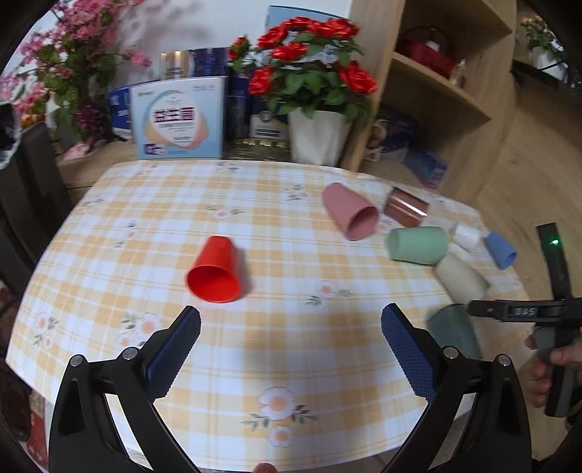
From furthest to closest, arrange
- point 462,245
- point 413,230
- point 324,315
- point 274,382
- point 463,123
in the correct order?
point 463,123
point 462,245
point 413,230
point 324,315
point 274,382

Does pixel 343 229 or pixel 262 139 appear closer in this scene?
pixel 343 229

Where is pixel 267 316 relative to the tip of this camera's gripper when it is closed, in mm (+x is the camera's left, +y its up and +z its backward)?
(27, -57, -137)

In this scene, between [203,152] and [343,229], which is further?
[203,152]

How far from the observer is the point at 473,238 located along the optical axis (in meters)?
0.406

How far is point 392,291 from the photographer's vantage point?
0.322m

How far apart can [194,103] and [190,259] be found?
1.427 feet

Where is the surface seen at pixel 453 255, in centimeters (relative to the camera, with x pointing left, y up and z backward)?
(-29.6, -2.6, -32.8)

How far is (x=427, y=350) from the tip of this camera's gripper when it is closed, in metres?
0.083

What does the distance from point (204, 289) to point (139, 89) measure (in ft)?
1.912

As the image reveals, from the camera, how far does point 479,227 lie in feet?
1.826

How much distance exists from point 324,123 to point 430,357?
1.667 feet

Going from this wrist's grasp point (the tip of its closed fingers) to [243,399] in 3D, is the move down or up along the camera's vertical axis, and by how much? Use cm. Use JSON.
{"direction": "down", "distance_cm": 13.1}

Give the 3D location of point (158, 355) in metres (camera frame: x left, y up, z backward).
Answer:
(0.049, -0.043, -0.066)

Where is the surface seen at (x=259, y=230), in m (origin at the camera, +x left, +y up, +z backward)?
(0.050, 0.019, -0.371)

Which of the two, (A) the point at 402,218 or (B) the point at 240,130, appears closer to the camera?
(A) the point at 402,218

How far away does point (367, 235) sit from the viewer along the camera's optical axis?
408 mm

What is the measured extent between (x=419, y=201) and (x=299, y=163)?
0.328 meters

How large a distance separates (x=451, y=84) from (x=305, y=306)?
2.102 ft

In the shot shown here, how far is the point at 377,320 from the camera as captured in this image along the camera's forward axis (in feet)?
0.929

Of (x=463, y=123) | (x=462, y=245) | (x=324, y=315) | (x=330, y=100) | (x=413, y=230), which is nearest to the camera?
(x=324, y=315)

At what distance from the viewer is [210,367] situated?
208 millimetres

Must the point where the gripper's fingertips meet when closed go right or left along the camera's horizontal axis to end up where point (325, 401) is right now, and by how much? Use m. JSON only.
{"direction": "right", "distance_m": 0.040}

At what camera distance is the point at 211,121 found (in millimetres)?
517

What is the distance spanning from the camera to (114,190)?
393 millimetres

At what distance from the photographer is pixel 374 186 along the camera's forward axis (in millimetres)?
545

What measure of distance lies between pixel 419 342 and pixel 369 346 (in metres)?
0.209
